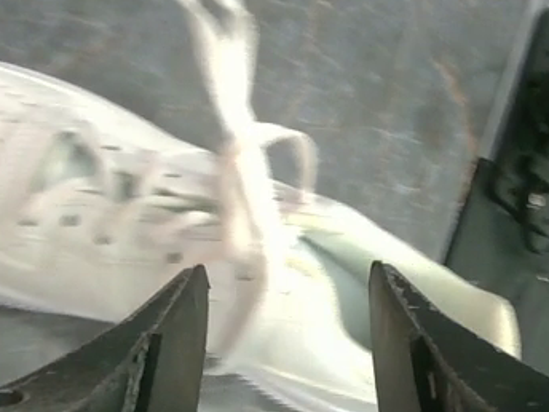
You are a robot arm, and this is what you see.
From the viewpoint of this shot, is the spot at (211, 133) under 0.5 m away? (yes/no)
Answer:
Yes.
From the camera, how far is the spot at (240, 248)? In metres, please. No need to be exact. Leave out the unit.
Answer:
0.22
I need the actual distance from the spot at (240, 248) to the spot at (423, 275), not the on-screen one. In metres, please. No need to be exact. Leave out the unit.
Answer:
0.10
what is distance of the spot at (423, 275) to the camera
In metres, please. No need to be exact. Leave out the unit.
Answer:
0.27
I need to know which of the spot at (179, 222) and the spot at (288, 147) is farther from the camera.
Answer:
spot at (288, 147)
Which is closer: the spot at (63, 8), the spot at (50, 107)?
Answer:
spot at (50, 107)
